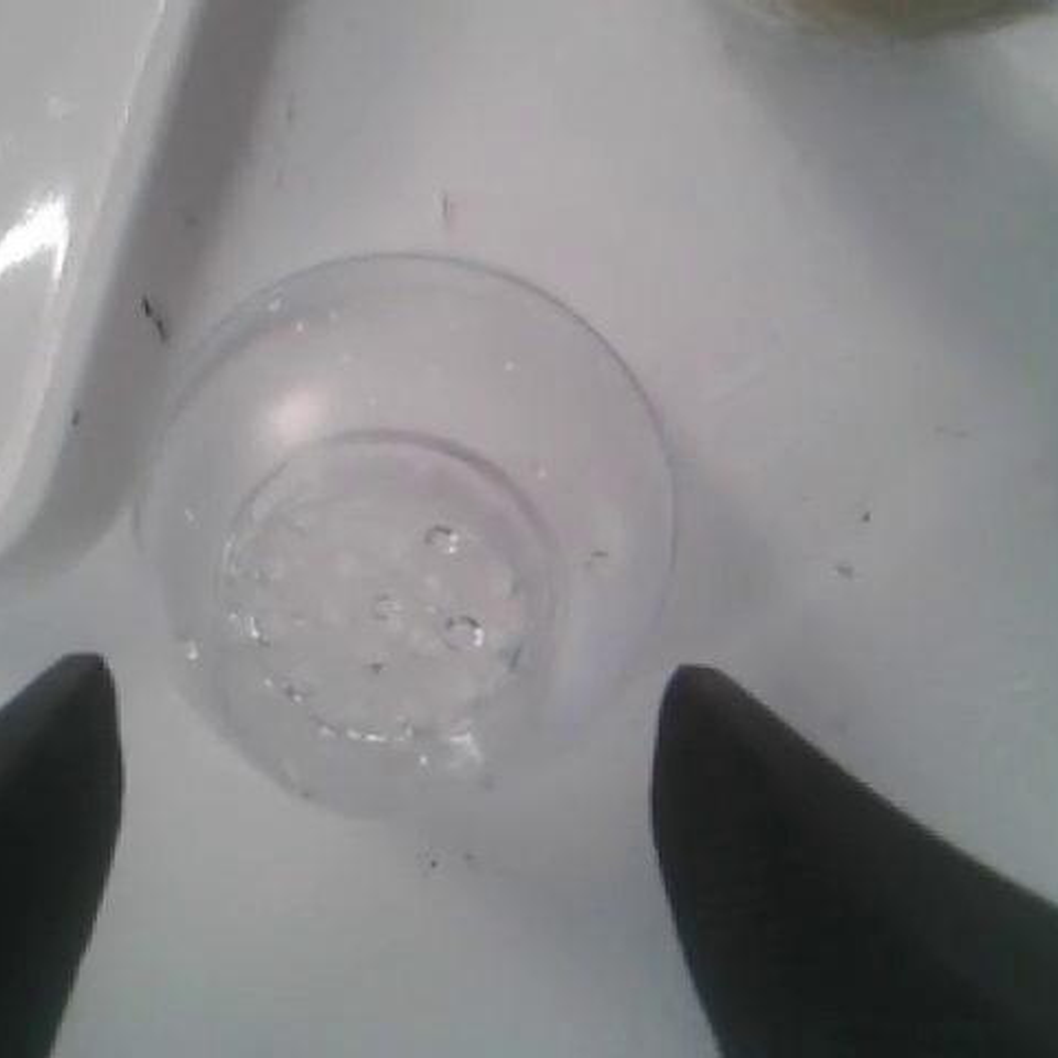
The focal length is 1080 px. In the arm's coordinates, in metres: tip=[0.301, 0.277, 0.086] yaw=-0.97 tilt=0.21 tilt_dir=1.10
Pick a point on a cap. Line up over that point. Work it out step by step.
Cap: at (411, 532)
Spot straight below the gripper: (417, 617)
Error right in the image: about -0.001 m
Error up in the image: about 0.016 m
Image right, in the arm's axes = (cos(yaw), sin(yaw)) = (cos(-0.97), sin(-0.97)) = (0.565, -0.825)
Image up, in the arm's axes = (-sin(yaw), cos(yaw)) = (0.825, 0.565)
Move = error right * image right + error up * image up = -0.001 * (0.565, -0.825) + 0.016 * (0.825, 0.565) = (0.013, 0.010) m
Target = tip + move = (0.301, 0.277) + (0.013, 0.010) = (0.314, 0.287) m
Length of the move = sqrt(0.013^2 + 0.010^2) = 0.016 m
Lined up before the move (within 0.02 m)? 0.016 < 0.02, so yes
